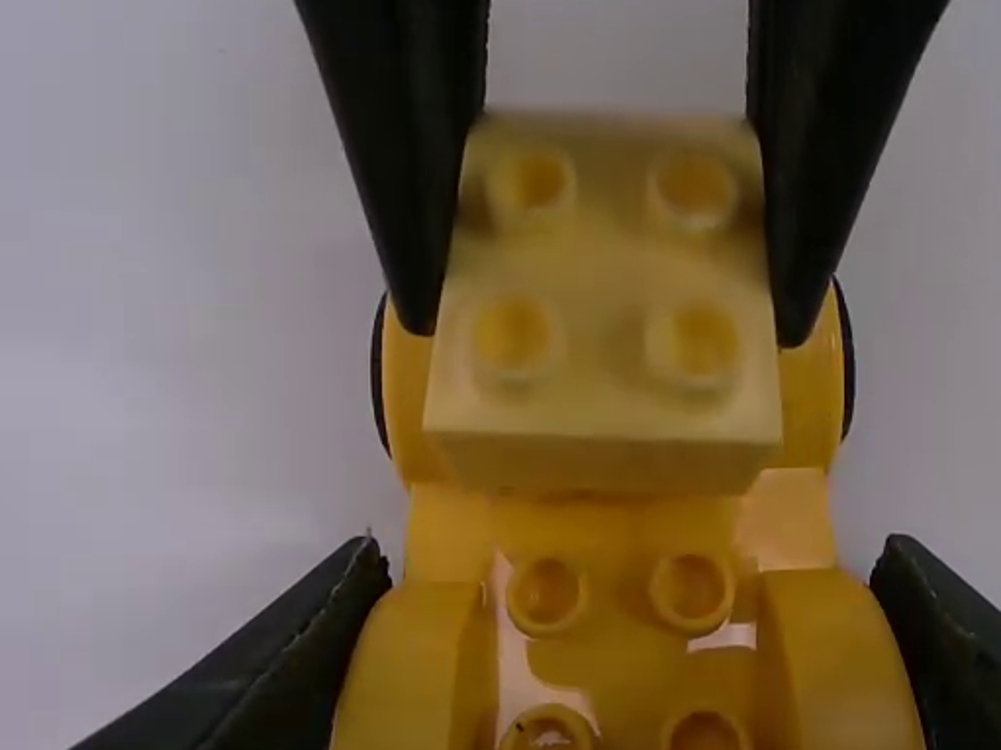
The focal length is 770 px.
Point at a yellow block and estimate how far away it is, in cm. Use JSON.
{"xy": [604, 347], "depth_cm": 7.4}
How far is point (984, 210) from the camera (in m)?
0.134
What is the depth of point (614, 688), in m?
0.083
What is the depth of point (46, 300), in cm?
12.8
